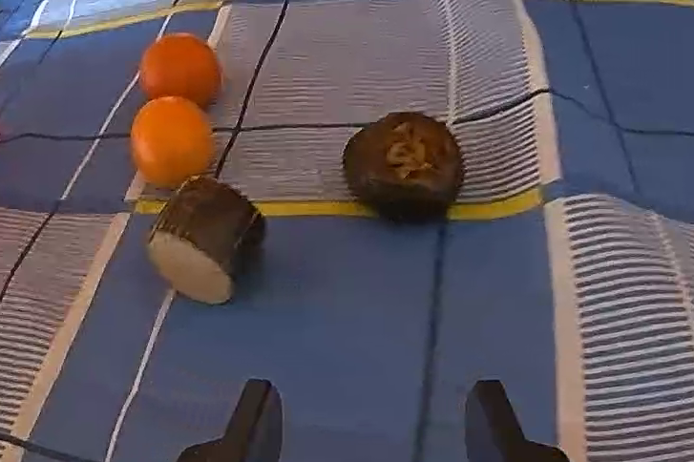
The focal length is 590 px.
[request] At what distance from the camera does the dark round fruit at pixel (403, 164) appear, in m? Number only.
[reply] 0.198
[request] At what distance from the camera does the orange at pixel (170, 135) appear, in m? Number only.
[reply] 0.220
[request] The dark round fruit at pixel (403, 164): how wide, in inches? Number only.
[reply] 1.7
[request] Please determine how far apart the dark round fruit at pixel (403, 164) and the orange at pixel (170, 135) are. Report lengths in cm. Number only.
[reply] 9.4
